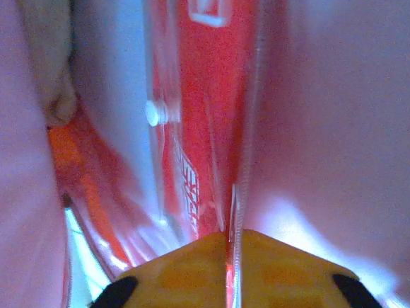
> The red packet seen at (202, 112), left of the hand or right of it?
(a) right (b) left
(b)
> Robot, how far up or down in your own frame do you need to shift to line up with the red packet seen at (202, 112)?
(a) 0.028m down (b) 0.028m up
(b)
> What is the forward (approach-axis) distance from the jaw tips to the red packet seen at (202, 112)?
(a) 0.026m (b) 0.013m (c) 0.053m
(c)
